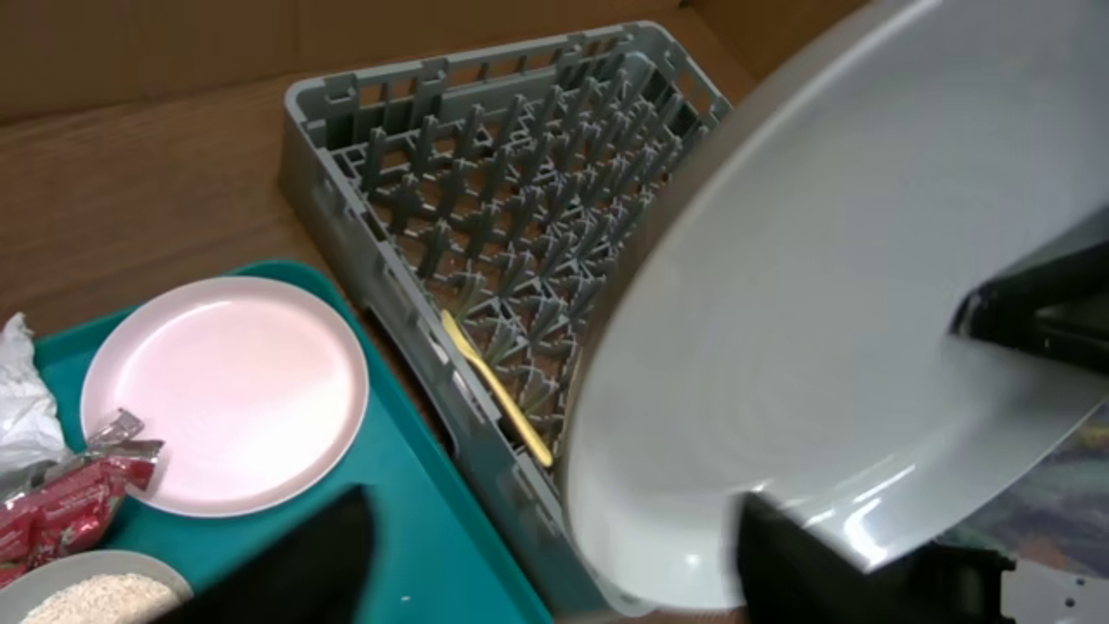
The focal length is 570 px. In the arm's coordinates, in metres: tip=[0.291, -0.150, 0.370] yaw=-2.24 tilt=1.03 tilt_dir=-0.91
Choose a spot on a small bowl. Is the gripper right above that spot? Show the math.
Small bowl: pixel (63, 572)
Going straight down, the gripper lands at: (357, 604)
Gap right in the image ≈ -0.169 m
Gap up in the image ≈ 0.010 m
Image right, in the arm's axes = (cos(yaw), sin(yaw)) = (cos(-2.24), sin(-2.24)) = (-0.620, -0.784)
Image up, in the arm's axes = (-sin(yaw), cos(yaw)) = (0.784, -0.620)
Move = gap right × image right + gap up × image up = -0.169 × (-0.620, -0.784) + 0.010 × (0.784, -0.620) = (0.113, 0.126) m
Goal = tip + move = (0.291, -0.150) + (0.113, 0.126) = (0.404, -0.024) m
Length of the move = √(0.113² + 0.126²) = 0.169 m
Lined up (within 0.02 m)? 0.169 ≥ 0.02, so no
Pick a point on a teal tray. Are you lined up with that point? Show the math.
Teal tray: pixel (444, 578)
Going straight down, the gripper lands at: (357, 604)
Gap right in the image ≈ 0.061 m
Gap up in the image ≈ 0.020 m
Image right, in the arm's axes = (cos(yaw), sin(yaw)) = (cos(-2.24), sin(-2.24)) = (-0.620, -0.784)
Image up, in the arm's axes = (-sin(yaw), cos(yaw)) = (0.784, -0.620)
Move = gap right × image right + gap up × image up = 0.061 × (-0.620, -0.784) + 0.020 × (0.784, -0.620) = (-0.022, -0.060) m
Goal = tip + move = (0.291, -0.150) + (-0.022, -0.060) = (0.269, -0.210) m
Length of the move = √((-0.022)² + (-0.060)²) = 0.064 m
Lined up (within 0.02 m)? 0.064 ≥ 0.02, so no
